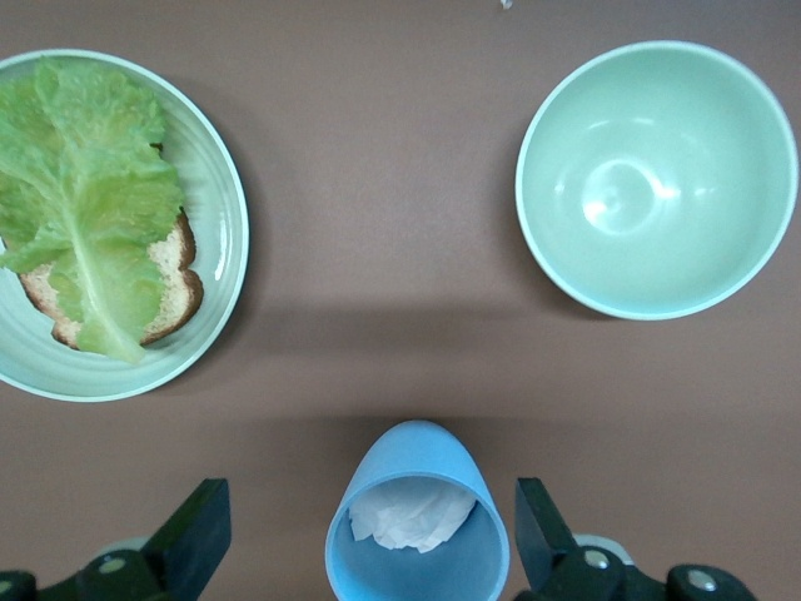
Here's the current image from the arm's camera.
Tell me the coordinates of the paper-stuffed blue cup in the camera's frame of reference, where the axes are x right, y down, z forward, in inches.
[0.8, 5.4, 10.8]
